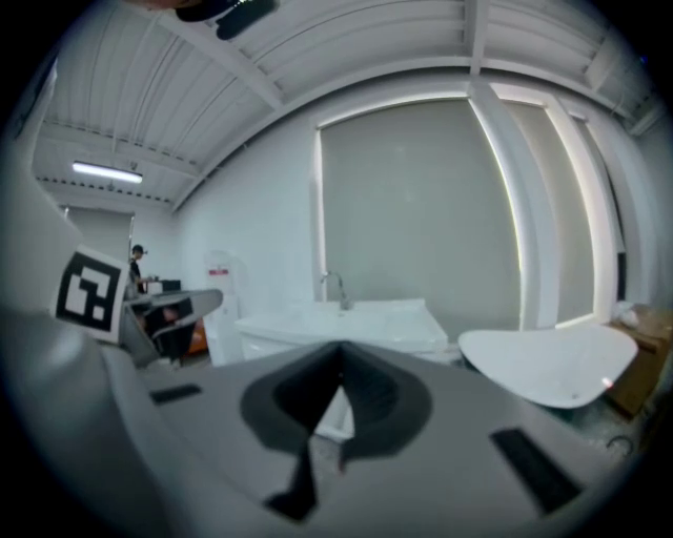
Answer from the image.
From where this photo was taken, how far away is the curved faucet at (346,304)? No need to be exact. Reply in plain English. The camera depth at the curved faucet at (346,304) is 1008 millimeters.
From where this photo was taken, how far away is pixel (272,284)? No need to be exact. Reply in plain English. The camera depth at pixel (272,284) is 1337 millimeters.
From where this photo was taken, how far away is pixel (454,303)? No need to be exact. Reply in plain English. The camera depth at pixel (454,303) is 947 millimeters.
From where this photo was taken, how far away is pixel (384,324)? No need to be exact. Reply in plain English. The camera depth at pixel (384,324) is 687 millimeters.
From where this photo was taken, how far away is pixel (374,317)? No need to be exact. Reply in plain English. The camera depth at pixel (374,317) is 817 millimeters.
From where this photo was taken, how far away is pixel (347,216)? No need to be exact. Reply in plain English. The camera depth at pixel (347,216) is 1257 millimeters.
